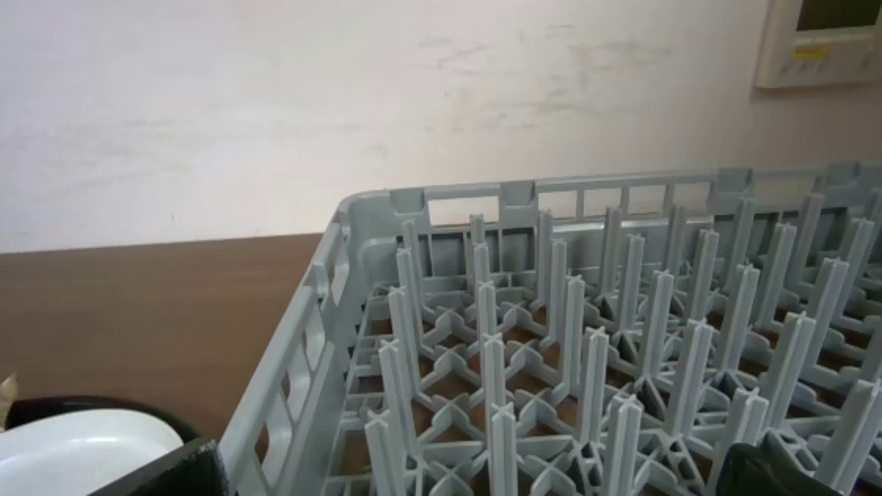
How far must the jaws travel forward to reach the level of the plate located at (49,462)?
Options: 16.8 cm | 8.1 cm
16.8 cm

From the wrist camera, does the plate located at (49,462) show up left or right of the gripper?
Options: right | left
left

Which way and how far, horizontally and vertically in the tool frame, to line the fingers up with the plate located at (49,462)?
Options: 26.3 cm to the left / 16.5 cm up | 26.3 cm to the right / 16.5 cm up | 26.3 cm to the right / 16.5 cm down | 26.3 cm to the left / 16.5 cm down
26.3 cm to the left / 16.5 cm down

